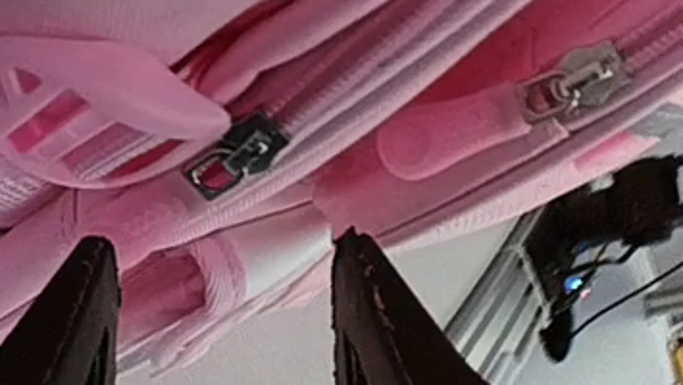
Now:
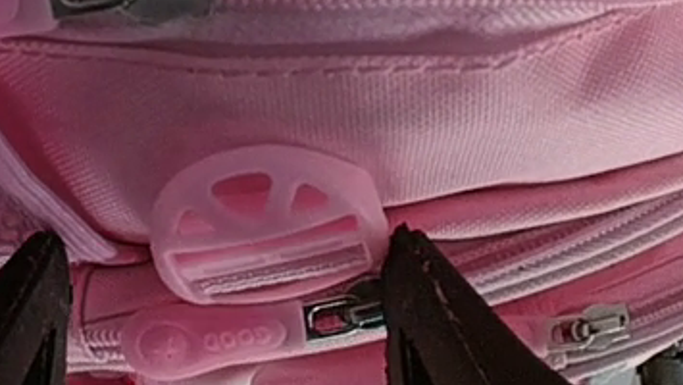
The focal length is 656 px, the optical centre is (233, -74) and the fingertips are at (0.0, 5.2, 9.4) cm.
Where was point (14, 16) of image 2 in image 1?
out of view
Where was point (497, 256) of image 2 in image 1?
[345, 62]
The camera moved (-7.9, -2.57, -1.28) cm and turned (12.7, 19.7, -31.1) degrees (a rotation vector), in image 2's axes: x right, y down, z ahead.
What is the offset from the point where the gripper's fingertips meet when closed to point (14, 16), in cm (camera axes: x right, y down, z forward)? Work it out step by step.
In image 1: out of view, so can't triangulate
Depth ≈ 7.4 cm
Right of the camera ≈ -2.6 cm
Down from the camera ≈ 1.1 cm
Offset = (right, down, depth) - fingertips = (-2.6, 1.1, 7.4) - (0.0, 5.2, 9.4) = (-2.6, -4.1, -2.0) cm
Between the fingers? no
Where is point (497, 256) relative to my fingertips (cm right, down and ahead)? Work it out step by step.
In image 1: (345, 62)
Lens distortion: too large to triangulate
Depth ≈ 9.9 cm
Right of the camera ≈ 4.6 cm
Down from the camera ≈ 5.8 cm
Offset = (right, down, depth) - fingertips = (4.6, 5.8, 9.9) - (0.0, 5.2, 9.4) = (4.6, 0.6, 0.5) cm
Between the fingers? maybe
